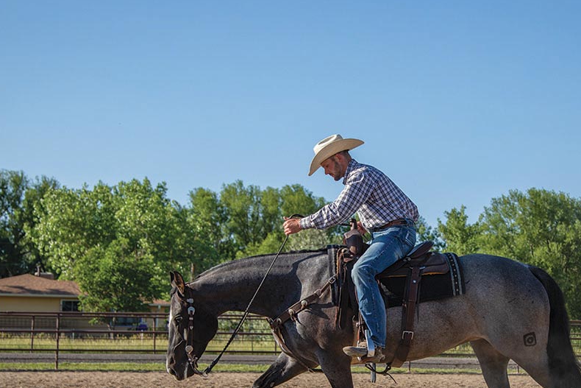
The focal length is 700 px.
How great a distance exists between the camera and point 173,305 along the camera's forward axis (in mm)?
6410

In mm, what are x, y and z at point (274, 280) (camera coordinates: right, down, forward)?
(-142, 778, 6301)

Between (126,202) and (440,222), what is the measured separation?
89.5 ft

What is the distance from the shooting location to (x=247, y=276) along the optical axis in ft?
20.9

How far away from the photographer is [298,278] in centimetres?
622

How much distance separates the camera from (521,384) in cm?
1513

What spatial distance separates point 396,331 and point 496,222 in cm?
5125

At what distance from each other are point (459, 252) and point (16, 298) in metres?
33.0

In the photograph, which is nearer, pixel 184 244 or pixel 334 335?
pixel 334 335

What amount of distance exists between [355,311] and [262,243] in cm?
6727

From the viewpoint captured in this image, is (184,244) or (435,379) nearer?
(435,379)

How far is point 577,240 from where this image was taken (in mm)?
49007

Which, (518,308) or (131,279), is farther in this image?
(131,279)

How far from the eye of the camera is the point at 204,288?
642 cm

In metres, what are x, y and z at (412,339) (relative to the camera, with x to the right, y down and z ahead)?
(1.03, 1.24, 5.86)

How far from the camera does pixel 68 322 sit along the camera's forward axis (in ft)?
105

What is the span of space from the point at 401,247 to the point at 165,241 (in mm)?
42414

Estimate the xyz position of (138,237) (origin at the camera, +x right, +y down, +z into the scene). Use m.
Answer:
(-10.15, 2.93, 47.25)

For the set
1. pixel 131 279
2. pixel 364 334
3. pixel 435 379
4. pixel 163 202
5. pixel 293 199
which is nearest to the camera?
pixel 364 334

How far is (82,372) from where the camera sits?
16684 millimetres

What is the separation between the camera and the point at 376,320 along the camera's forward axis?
566 centimetres

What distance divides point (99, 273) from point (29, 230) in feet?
64.0

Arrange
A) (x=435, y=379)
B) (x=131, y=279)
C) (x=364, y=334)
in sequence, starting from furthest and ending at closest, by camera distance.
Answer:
(x=131, y=279)
(x=435, y=379)
(x=364, y=334)
